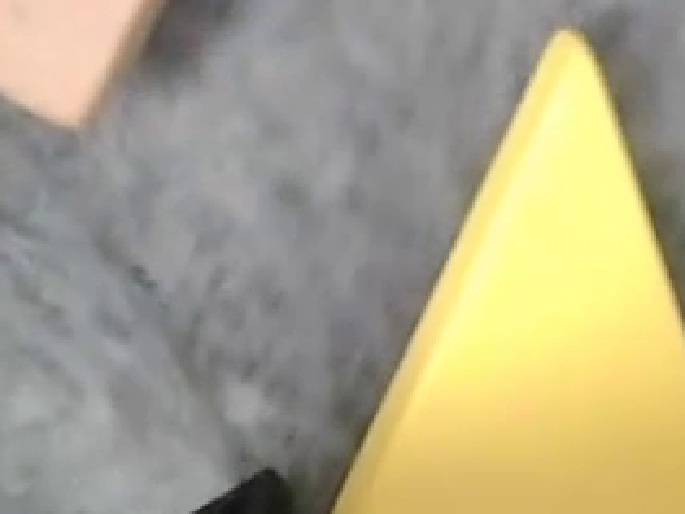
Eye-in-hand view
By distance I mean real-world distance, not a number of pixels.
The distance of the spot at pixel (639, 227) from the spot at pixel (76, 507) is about 6.2 cm.
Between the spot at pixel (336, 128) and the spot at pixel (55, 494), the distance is 4.8 cm.
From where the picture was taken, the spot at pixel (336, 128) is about 10.0 cm away.
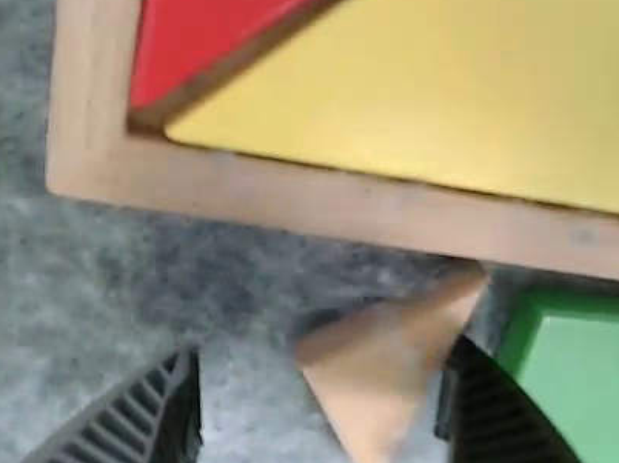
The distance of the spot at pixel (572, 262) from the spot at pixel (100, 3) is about 8.4 cm.
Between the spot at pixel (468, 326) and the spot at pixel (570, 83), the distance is 4.6 cm.
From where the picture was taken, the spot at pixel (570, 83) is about 10.8 cm away.
